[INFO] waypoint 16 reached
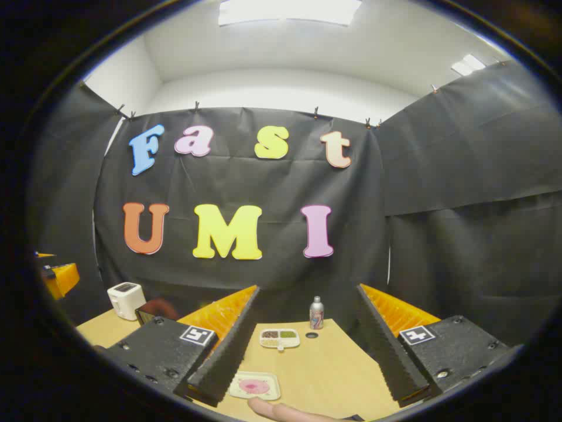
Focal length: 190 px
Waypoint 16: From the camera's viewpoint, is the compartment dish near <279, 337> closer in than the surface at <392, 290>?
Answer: Yes
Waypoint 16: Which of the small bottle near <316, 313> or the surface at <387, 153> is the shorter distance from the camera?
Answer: The small bottle near <316, 313> is nearer.
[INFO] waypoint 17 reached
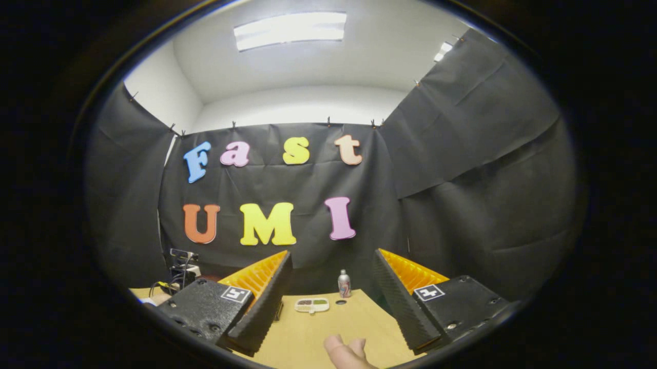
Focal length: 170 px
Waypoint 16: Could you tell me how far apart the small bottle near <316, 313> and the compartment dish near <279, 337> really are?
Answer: 20.2 cm or so.
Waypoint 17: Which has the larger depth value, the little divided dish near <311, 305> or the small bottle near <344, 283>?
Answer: That would be the small bottle.
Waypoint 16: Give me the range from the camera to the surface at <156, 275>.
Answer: 74.4 cm or so.
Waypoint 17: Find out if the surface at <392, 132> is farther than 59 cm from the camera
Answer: Yes
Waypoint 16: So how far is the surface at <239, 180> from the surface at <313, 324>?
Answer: Looks like 89.2 cm.
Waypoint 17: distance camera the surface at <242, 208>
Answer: About 94.9 cm from the camera.
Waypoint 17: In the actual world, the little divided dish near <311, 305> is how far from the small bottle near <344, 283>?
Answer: Estimated: 20.8 cm.
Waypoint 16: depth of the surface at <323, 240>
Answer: 92.3 cm or so.
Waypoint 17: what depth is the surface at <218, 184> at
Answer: The surface at <218, 184> sits about 97.7 cm away.
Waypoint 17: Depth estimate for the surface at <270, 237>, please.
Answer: That's 90.4 cm.
